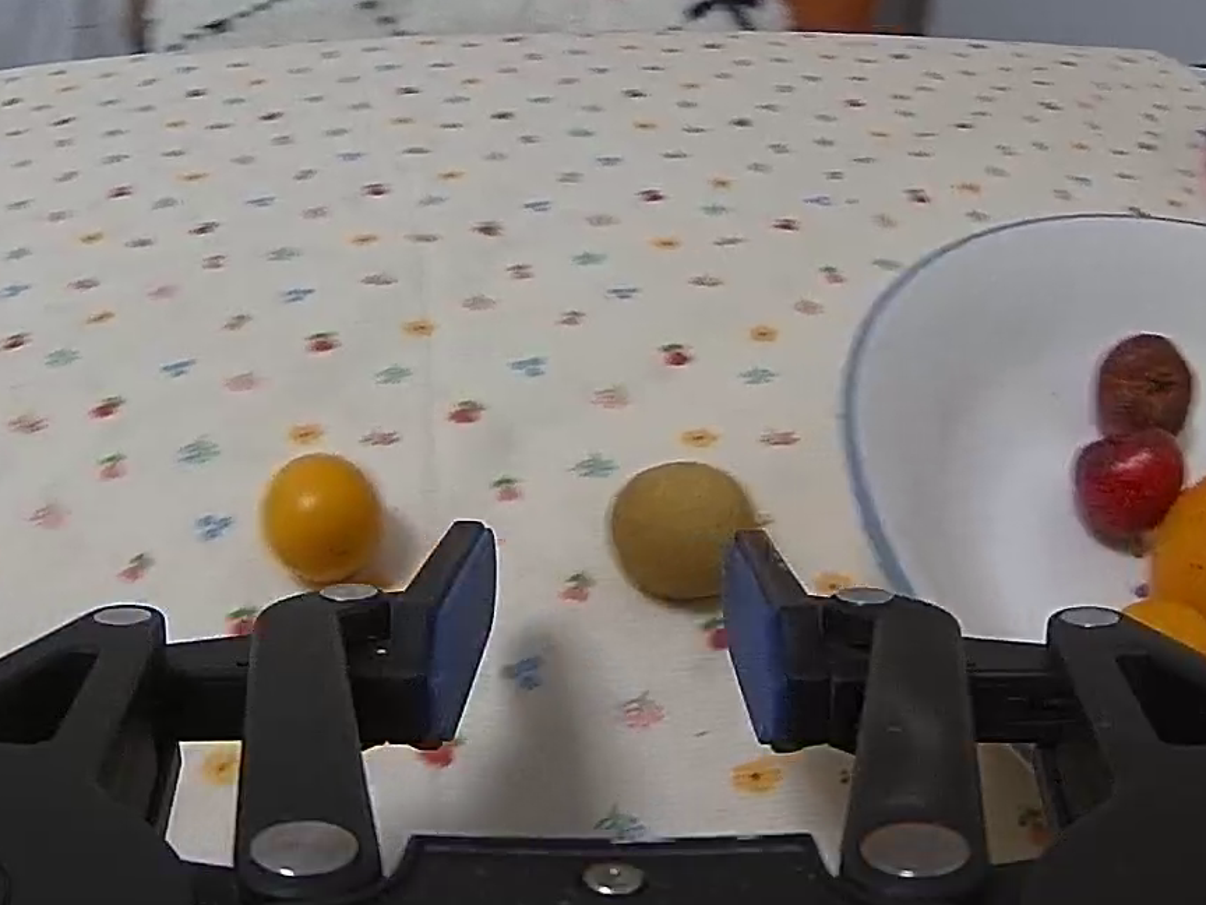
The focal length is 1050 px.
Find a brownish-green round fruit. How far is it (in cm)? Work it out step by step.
Location: (681, 531)
Opposite edges: (640, 594), (713, 465)
Span in pixels = √((713 - 640)² + (594 - 465)²) = 148 px
True span ≈ 2.8 cm
Distance from the camera = focal length × true span / span in pixels = 1050 × 2.8 / 148 = 19.9 cm
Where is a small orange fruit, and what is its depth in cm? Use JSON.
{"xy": [321, 517], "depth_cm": 18.2}
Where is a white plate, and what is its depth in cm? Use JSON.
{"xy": [974, 328], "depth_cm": 22.5}
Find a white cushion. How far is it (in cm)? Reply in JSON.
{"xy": [472, 0], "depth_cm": 68.4}
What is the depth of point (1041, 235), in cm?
24.3
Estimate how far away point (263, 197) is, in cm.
32.0
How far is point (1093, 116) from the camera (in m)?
0.416
